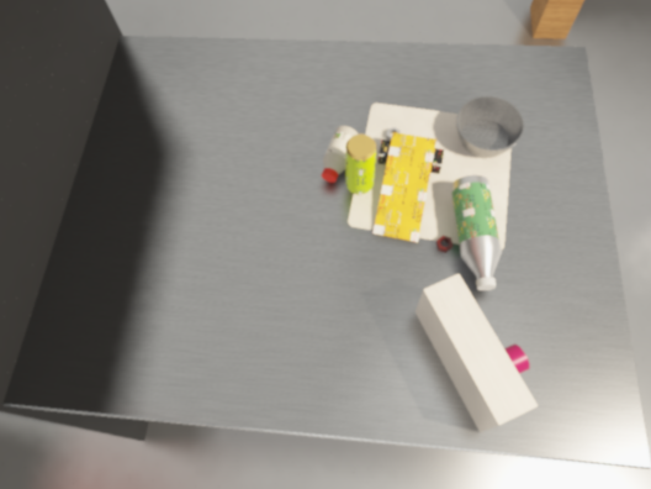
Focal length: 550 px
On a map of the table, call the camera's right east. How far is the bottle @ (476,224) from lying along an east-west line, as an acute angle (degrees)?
88 degrees
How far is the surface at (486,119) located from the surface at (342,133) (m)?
0.299 meters
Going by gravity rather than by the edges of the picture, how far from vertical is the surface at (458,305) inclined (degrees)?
90 degrees
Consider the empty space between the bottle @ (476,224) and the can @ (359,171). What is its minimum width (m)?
0.143 meters
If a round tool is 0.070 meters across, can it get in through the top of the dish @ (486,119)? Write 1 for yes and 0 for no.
1
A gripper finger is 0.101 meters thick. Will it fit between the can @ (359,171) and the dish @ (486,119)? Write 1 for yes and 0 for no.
1
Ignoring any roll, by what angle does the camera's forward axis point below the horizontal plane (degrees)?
67 degrees
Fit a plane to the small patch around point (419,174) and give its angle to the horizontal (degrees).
12 degrees
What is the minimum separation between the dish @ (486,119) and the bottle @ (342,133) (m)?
0.189 meters
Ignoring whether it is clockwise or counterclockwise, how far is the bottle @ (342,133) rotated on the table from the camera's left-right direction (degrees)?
69 degrees
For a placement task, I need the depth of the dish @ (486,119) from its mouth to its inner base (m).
0.050 meters
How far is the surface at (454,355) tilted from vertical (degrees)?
1 degree
